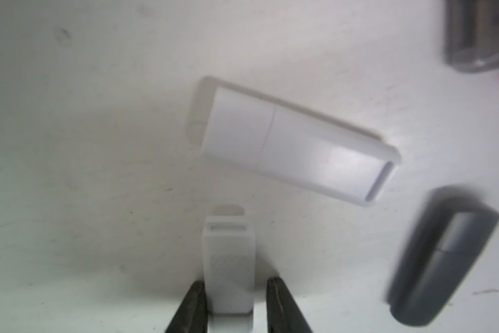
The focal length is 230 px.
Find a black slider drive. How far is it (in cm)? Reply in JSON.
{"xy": [455, 228], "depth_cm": 7.2}
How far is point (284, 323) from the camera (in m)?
0.070
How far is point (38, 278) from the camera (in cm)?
9.2
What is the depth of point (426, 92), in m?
0.062
